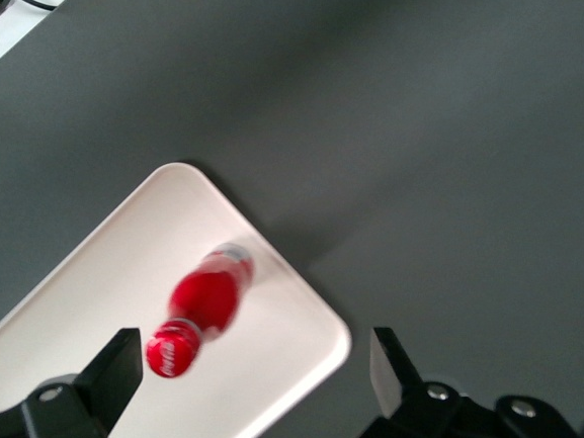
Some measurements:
Question: Project the fingertip-to-bottle at (203, 301) vector onto the approach axis: how long is it in inches?
Answer: 4.1 inches

Question: Is the gripper pointing at the bottle at (203, 301) tightly enough, meaning within 1 inch?
Answer: No

